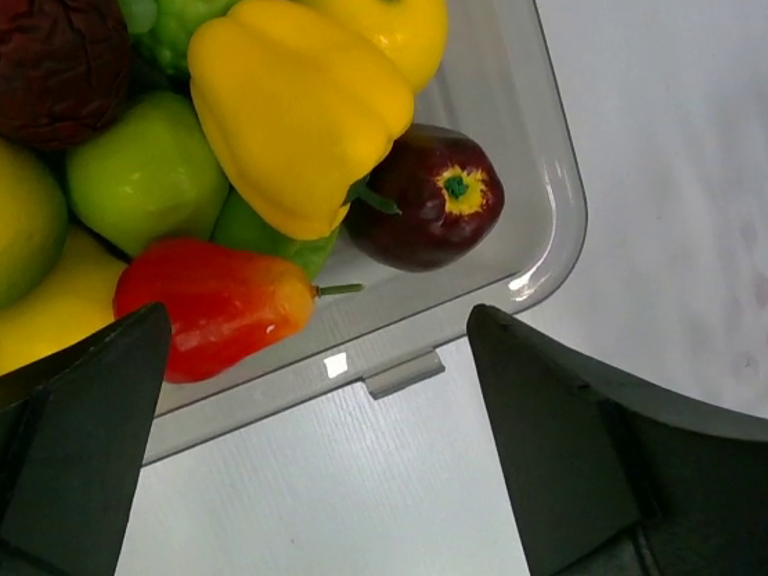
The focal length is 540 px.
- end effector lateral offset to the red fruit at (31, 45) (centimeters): left: 9.6
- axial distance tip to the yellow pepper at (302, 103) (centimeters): 8.4
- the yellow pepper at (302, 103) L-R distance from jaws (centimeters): left: 0.9
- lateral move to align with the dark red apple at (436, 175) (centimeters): right: 4.7
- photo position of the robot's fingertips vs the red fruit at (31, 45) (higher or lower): lower
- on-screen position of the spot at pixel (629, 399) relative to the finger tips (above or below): below
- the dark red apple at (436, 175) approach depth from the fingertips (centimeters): 9.3
